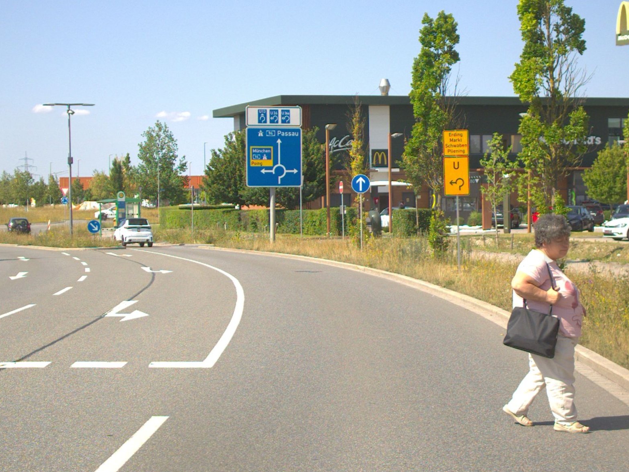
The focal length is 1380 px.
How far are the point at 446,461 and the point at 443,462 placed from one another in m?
0.02

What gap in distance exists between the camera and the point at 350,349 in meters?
15.1

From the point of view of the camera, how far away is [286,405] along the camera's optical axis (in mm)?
10934

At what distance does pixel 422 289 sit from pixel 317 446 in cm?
1854

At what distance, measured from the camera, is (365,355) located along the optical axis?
48.4 feet

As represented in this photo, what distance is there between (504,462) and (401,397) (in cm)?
288

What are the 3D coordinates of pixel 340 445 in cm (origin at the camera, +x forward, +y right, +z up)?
(900, 17, -135)

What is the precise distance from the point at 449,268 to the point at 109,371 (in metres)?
16.7

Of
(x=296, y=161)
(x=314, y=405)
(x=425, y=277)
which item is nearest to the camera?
(x=314, y=405)

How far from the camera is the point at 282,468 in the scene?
27.0 ft

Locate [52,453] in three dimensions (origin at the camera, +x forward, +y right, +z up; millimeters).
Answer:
(8643, -1641, -1352)

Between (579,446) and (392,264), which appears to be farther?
(392,264)

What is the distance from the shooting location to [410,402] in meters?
11.1

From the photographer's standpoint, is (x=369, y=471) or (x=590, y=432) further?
(x=590, y=432)

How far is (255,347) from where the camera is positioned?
1548 cm

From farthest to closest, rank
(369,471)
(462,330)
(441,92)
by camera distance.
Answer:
(441,92), (462,330), (369,471)

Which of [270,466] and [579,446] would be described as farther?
[579,446]

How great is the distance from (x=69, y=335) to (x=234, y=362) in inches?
151

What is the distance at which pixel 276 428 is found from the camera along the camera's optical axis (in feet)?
31.9

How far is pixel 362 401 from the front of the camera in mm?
11165

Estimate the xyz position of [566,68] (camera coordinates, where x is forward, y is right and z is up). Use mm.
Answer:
(23490, 4269, 2822)

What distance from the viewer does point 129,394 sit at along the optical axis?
1139 centimetres

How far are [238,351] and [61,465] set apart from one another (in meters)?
6.72
